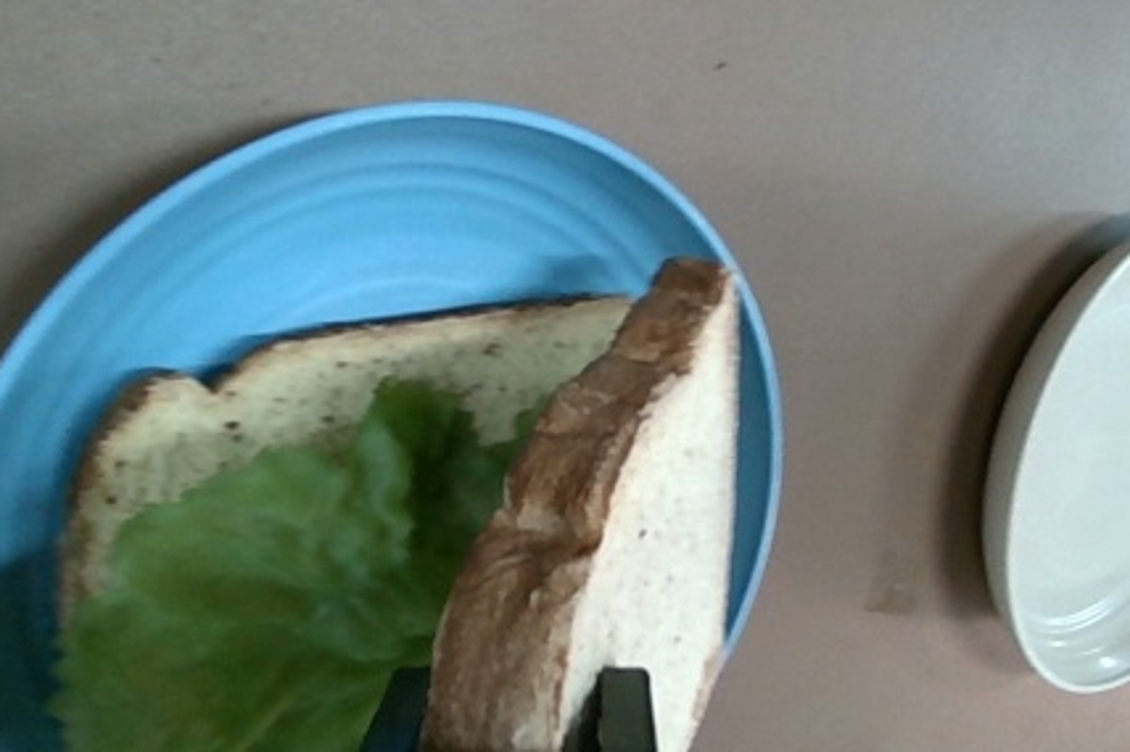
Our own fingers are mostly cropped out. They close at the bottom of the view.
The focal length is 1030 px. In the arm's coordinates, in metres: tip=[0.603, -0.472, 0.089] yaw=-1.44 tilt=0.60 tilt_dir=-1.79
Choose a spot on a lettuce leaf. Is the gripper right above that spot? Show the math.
Lettuce leaf: at (267, 608)
Spot straight below the gripper: (397, 591)
Error right in the image ≈ -0.025 m
Error up in the image ≈ 0.001 m
Image right, in the arm's axes = (cos(yaw), sin(yaw)) = (cos(-1.44), sin(-1.44)) = (0.130, -0.991)
Image up, in the arm's axes = (-sin(yaw), cos(yaw)) = (0.991, 0.130)
Move = error right × image right + error up × image up = -0.025 × (0.130, -0.991) + 0.001 × (0.991, 0.130) = (-0.002, 0.025) m
Goal = tip + move = (0.603, -0.472) + (-0.002, 0.025) = (0.601, -0.447) m
Length of the move = √((-0.002)² + 0.025²) = 0.025 m
Lined up (within 0.02 m)? 0.025 ≥ 0.02, so no
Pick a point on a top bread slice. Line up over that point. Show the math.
Top bread slice: at (608, 571)
Spot straight below the gripper: (397, 591)
Error right in the image ≈ 0.006 m
Error up in the image ≈ 0.032 m
Image right, in the arm's axes = (cos(yaw), sin(yaw)) = (cos(-1.44), sin(-1.44)) = (0.130, -0.991)
Image up, in the arm's axes = (-sin(yaw), cos(yaw)) = (0.991, 0.130)
Move = error right × image right + error up × image up = 0.006 × (0.130, -0.991) + 0.032 × (0.991, 0.130) = (0.032, -0.002) m
Goal = tip + move = (0.603, -0.472) + (0.032, -0.002) = (0.635, -0.474) m
Length of the move = √(0.032² + (-0.002)²) = 0.032 m
Lined up before the move (within 0.02 m)? 0.032 ≥ 0.02, so no
